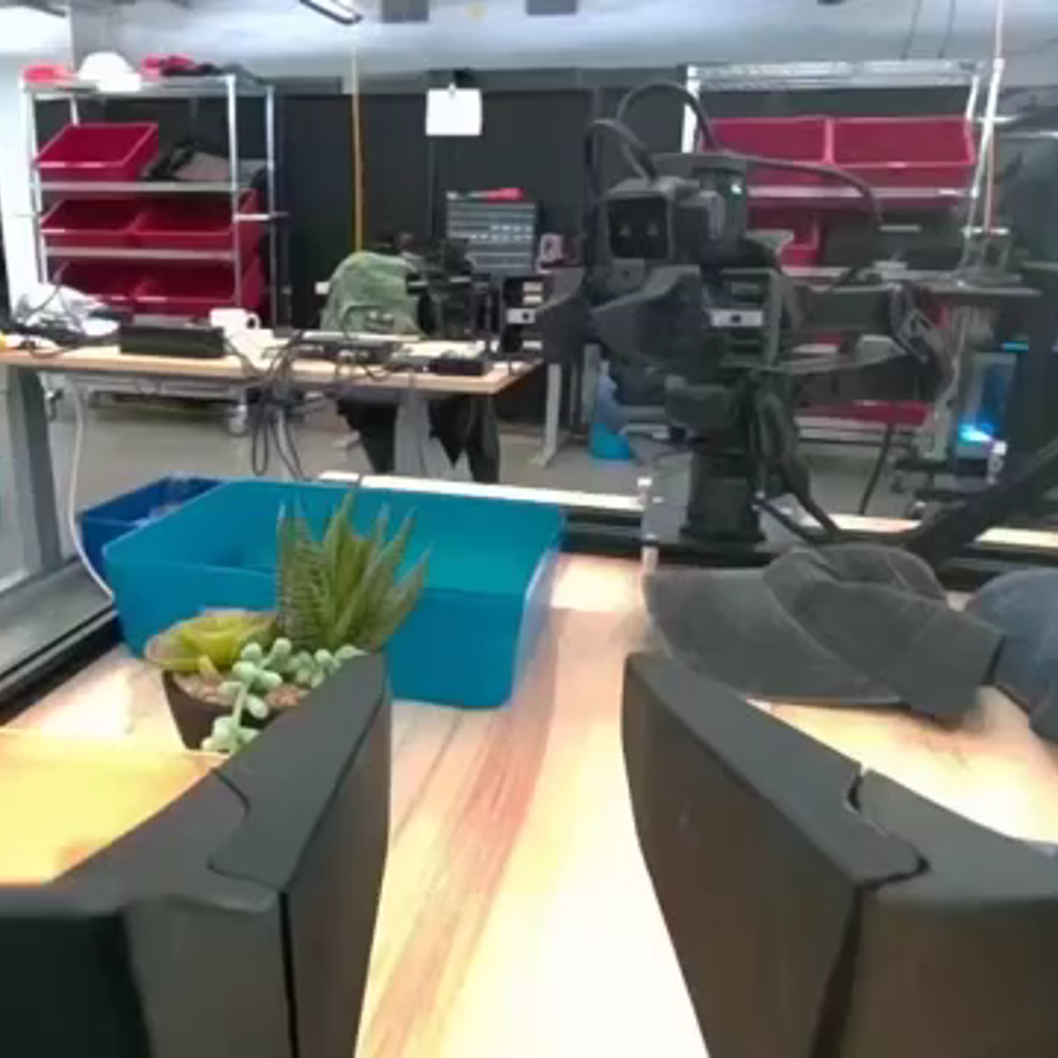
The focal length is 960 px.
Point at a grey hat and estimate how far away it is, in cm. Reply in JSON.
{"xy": [824, 630], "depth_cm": 55.2}
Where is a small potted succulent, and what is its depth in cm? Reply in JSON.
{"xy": [245, 659], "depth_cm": 40.5}
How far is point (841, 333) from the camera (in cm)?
76.0
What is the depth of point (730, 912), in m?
0.078
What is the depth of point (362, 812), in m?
0.084
